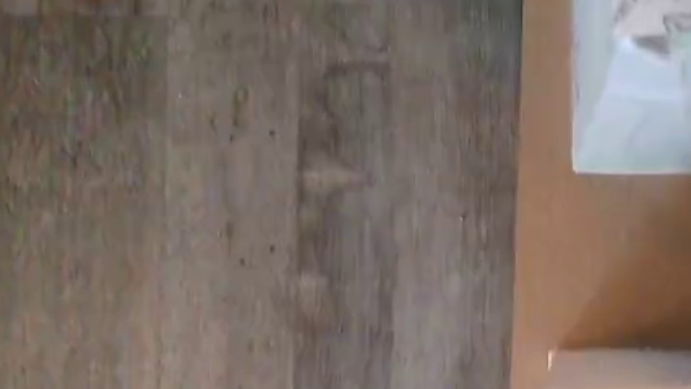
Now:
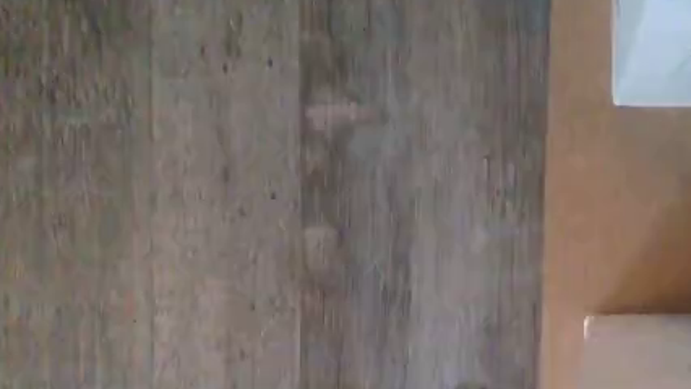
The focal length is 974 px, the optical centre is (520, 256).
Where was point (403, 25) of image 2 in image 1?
[389, 101]
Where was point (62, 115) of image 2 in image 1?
[82, 177]
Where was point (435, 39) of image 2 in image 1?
[417, 113]
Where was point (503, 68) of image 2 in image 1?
[477, 139]
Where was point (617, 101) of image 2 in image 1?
[576, 169]
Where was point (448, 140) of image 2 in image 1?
[428, 200]
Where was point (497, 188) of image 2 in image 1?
[470, 243]
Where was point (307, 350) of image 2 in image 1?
[299, 386]
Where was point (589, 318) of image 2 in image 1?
[552, 353]
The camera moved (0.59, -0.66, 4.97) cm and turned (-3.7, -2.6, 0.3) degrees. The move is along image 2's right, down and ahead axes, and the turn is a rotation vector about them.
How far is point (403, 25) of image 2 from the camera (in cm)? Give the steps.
Match in image 1: (389, 101)
Lens distortion: small
With the camera's turn undone = (389, 101) rotated by (3.7, 2.6, -0.3) degrees = (431, 37)
Disparity in x = 431 - 403 = 28 px
Pixels from centre = 431 - 520 = -89 px
Depth = (focal length * move right - pixels from centre * move ahead) / disparity = (974 * 0.59 - (-89) * 4.97) / 28 = (574.66 - (-442.33)) / 28 = 1016.99 / 28 = 36.3 cm
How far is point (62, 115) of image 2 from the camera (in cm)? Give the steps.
Match in image 1: (82, 177)
Lens distortion: small
With the camera's turn undone = (82, 177) rotated by (3.7, 2.6, -0.3) degrees = (131, 118)
Disparity in x = 131 - 62 = 69 px
Pixels from centre = 131 - 520 = -389 px
Depth = (focal length * move right - pixels from centre * move ahead) / disparity = (974 * 0.59 - (-389) * 4.97) / 69 = (574.66 - (-1933.33)) / 69 = 2507.99 / 69 = 36.3 cm
